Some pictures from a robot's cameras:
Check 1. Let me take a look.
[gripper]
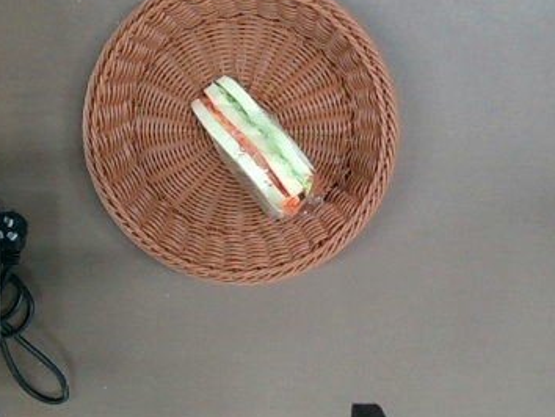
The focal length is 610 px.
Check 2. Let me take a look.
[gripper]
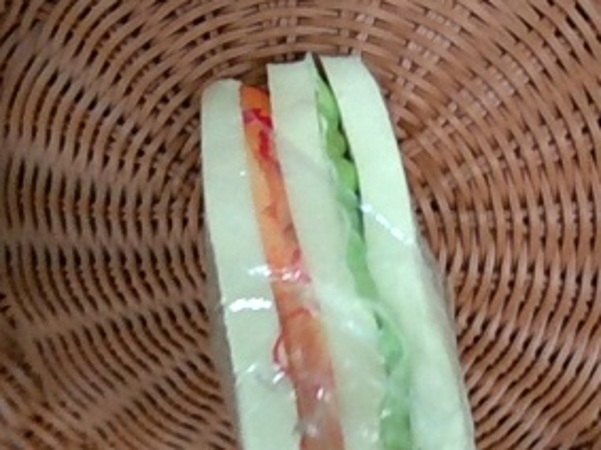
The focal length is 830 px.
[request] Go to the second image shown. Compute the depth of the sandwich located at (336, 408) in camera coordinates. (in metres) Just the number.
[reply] 0.173
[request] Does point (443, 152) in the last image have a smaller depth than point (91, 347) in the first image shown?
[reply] Yes.
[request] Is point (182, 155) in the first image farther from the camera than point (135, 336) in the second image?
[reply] Yes.
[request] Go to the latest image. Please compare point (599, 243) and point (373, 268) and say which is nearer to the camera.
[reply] point (373, 268)
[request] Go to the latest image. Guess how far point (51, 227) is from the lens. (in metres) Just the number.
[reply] 0.267
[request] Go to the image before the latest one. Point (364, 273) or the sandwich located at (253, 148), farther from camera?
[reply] point (364, 273)
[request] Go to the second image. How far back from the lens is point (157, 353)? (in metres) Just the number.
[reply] 0.269
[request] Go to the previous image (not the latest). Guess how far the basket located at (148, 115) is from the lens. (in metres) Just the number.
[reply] 0.597
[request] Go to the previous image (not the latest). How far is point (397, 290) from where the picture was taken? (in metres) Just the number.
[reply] 0.662
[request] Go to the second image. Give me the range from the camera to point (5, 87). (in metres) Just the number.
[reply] 0.259
